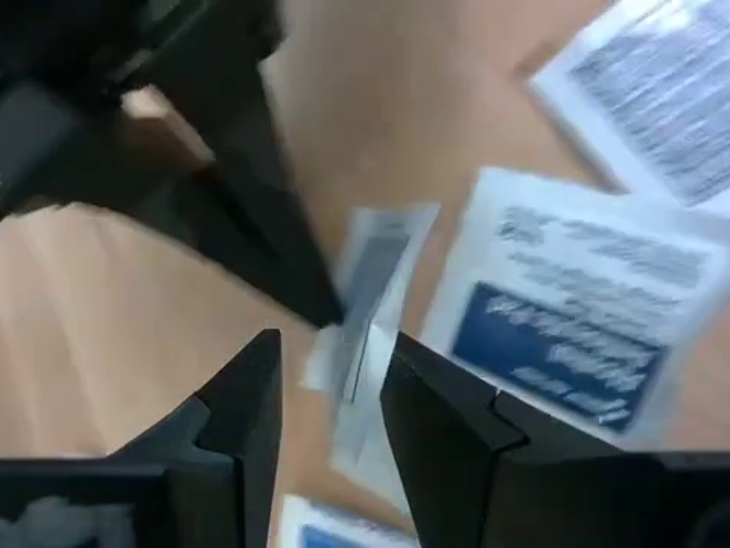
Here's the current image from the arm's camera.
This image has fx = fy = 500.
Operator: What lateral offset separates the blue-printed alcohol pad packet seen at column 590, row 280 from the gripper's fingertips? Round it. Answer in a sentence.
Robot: In the left-right direction, the blue-printed alcohol pad packet seen at column 590, row 280 is displaced from the claw by 5 centimeters to the right.
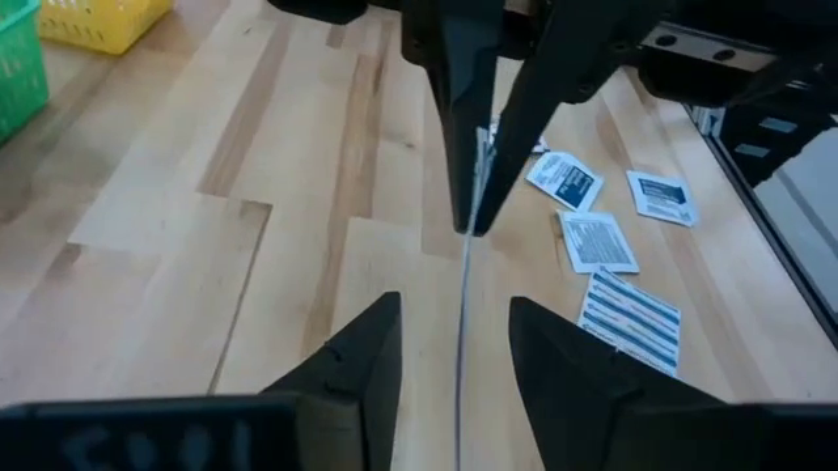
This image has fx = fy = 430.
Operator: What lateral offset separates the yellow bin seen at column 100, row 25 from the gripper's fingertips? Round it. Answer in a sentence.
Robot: In the left-right direction, the yellow bin seen at column 100, row 25 is displaced from the claw by 22 centimeters to the left.
